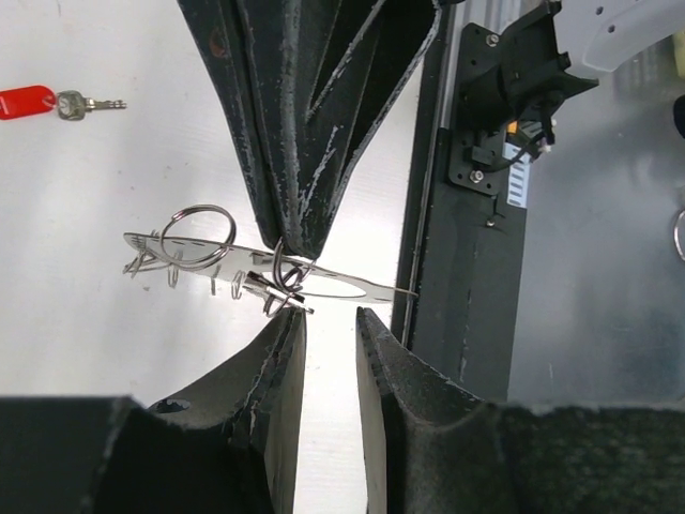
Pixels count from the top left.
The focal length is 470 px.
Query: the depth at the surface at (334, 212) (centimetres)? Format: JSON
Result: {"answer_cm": 13.5}
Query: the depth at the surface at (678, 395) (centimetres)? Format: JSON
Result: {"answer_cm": 61.9}
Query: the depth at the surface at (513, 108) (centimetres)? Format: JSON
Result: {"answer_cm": 46.6}
